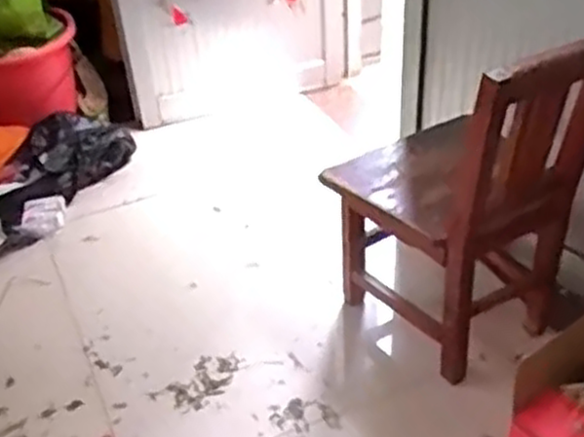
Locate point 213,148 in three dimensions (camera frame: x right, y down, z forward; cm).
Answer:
(-20.1, -17.2, 196.1)

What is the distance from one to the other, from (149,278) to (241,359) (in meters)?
0.30

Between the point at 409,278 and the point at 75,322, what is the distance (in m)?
1.00

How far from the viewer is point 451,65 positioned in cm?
156.4

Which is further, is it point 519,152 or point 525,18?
point 525,18

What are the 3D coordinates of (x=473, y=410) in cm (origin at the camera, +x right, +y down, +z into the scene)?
(29.7, 31.8, 124.7)

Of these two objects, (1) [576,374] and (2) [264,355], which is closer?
(1) [576,374]

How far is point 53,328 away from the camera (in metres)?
1.48

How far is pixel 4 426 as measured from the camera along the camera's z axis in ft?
4.32

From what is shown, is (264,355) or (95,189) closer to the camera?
(264,355)

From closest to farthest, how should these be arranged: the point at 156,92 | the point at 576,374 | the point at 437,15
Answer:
the point at 576,374 → the point at 437,15 → the point at 156,92

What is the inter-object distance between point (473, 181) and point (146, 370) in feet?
2.30

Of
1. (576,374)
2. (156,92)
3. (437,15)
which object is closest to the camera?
(576,374)

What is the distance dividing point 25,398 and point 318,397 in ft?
1.73

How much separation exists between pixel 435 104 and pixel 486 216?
0.50 meters

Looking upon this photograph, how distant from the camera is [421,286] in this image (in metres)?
2.16

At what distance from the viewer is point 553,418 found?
90.1 centimetres

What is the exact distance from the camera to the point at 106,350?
145.8 centimetres

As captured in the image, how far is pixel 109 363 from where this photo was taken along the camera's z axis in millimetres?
1422

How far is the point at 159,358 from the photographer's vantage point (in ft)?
4.71

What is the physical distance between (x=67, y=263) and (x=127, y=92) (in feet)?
2.65

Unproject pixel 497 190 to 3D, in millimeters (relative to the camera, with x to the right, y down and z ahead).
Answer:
(302, -38, 1146)

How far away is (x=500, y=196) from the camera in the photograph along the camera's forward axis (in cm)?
115.7
